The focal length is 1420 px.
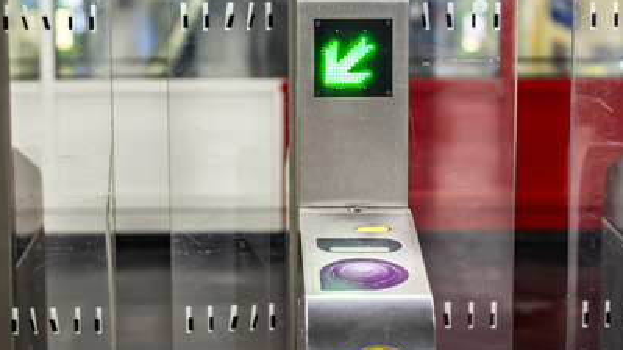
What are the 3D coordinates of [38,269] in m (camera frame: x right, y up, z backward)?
(-0.65, -0.23, -3.42)

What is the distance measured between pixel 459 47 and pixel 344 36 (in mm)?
497

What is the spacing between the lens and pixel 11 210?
3310 millimetres

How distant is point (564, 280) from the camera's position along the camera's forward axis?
6656mm

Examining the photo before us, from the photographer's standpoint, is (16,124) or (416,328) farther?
(16,124)

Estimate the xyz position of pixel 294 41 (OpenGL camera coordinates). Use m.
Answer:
(-0.04, 0.28, -3.00)

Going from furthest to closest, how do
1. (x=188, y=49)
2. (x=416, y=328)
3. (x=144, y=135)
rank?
1. (x=144, y=135)
2. (x=188, y=49)
3. (x=416, y=328)

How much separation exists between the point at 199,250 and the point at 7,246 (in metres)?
0.44

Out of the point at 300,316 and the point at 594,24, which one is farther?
the point at 594,24

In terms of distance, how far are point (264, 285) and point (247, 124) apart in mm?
377

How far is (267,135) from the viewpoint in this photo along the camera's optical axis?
130 inches

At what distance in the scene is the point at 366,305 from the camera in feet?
8.47

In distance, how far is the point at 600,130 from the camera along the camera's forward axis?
11.3 feet

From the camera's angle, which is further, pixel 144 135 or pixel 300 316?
pixel 144 135

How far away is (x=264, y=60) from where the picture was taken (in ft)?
10.7

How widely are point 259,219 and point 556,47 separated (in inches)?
167

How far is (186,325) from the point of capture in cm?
334

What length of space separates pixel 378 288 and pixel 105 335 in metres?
1.04

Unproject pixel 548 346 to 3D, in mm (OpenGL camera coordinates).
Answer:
(927, -668, -5512)

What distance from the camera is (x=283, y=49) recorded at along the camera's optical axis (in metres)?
3.27

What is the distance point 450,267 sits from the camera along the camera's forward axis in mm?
3425

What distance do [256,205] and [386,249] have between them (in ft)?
2.04

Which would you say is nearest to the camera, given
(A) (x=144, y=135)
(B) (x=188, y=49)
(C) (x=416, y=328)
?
(C) (x=416, y=328)
